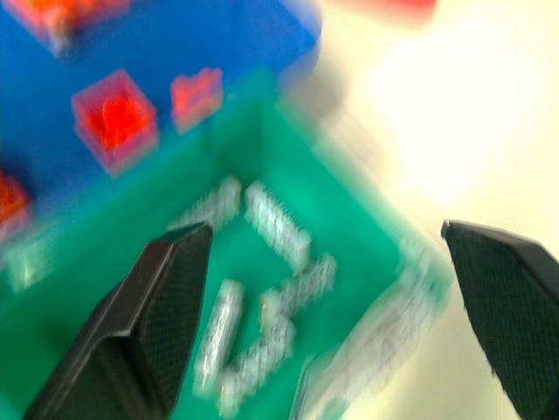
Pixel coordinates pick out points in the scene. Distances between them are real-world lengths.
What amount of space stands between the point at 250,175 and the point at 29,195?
0.12 m

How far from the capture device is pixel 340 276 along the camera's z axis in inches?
7.96

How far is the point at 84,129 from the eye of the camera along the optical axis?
0.20 metres

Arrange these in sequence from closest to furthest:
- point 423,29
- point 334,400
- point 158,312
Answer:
point 158,312, point 334,400, point 423,29

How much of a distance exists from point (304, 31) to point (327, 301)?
0.523 ft

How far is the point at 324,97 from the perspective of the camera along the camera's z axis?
0.24m

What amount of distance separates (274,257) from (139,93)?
0.13 metres

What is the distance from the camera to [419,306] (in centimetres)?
15.4

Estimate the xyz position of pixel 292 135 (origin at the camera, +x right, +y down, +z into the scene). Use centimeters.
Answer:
(0.8, -3.7, 17.0)

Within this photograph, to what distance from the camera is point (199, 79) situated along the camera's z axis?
0.719ft

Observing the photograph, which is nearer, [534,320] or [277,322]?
[534,320]

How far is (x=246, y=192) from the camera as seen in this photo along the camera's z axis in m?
0.21

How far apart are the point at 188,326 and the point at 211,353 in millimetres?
110

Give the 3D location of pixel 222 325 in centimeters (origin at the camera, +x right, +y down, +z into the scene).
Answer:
(-2.8, 6.0, 18.0)

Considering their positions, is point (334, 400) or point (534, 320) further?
point (334, 400)

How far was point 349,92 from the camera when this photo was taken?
25.0 cm

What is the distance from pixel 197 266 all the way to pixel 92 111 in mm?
150

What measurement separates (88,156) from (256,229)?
0.342ft

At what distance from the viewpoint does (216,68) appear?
223 mm

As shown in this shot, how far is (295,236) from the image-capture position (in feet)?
0.67

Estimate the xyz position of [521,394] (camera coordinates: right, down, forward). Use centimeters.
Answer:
(4.8, 3.6, 6.7)

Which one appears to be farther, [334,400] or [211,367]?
[211,367]

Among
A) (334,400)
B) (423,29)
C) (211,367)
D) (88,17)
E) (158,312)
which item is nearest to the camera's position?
(158,312)
